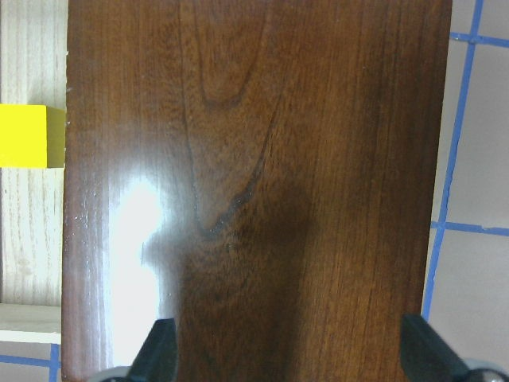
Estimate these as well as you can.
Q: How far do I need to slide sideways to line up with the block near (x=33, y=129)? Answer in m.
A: It comes to 0.186 m left.
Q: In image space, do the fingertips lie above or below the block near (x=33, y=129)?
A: The fingertips appear below the block near (x=33, y=129) in the photo.
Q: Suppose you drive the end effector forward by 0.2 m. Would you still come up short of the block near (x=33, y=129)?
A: No
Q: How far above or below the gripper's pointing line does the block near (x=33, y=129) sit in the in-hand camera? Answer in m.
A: That's 0.092 m up, gripper frame.
